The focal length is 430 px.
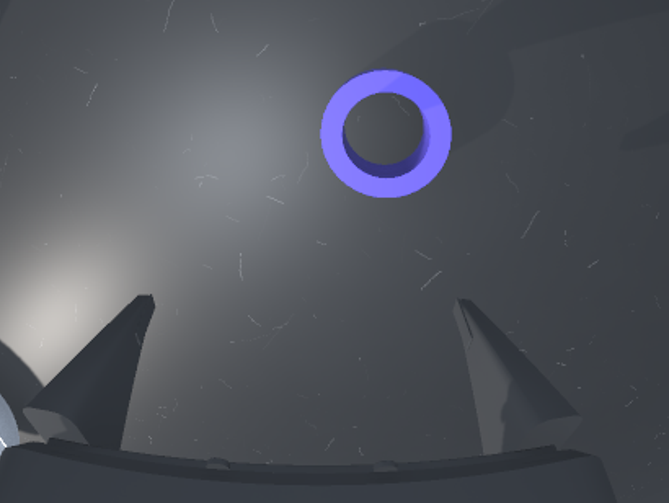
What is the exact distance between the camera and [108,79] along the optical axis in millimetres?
162

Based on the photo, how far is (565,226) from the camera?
179 millimetres

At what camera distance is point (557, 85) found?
0.496ft

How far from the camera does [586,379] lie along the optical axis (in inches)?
8.64

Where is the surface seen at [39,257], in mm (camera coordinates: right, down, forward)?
(-172, 4, 210)

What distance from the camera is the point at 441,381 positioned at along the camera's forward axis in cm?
22.5

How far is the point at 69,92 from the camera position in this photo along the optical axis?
6.49 inches

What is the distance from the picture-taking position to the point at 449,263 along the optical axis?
192 mm

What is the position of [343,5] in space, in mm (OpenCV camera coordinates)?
(5, -94, 145)

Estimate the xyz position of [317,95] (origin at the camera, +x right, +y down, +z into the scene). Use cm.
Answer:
(-0.6, -6.2, 16.2)

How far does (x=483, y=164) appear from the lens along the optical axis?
0.170 meters

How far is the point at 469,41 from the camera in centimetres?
14.8
